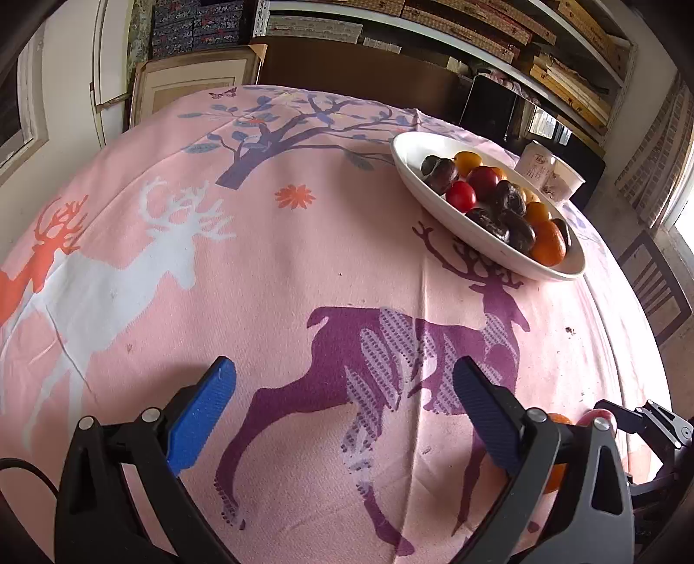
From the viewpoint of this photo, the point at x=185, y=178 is 7.6 in away.
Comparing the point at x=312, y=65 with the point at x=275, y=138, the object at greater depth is the point at x=312, y=65.
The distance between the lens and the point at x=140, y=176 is 7.1 in.
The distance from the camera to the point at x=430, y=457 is 4.1 in.
